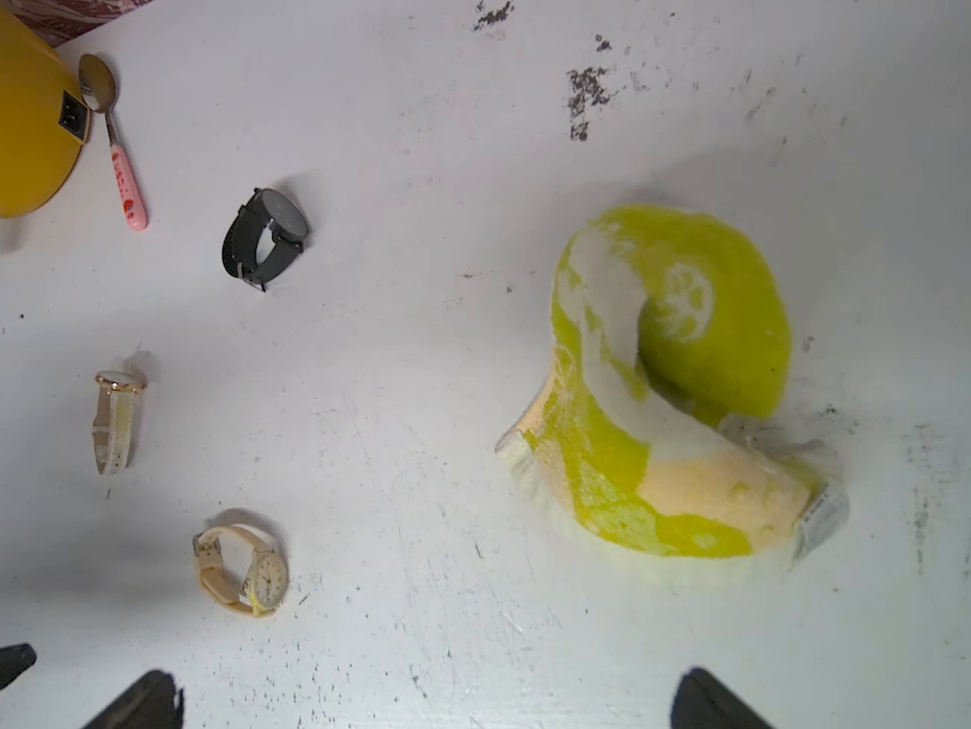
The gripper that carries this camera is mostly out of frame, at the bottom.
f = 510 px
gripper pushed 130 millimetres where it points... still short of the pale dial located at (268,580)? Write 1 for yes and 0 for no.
1
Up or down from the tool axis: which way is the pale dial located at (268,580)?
down
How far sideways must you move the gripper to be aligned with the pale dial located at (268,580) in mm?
left by 103 millimetres
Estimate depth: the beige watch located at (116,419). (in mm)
372 millimetres
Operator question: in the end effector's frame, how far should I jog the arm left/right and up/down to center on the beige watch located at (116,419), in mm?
left by 231 millimetres and down by 85 millimetres
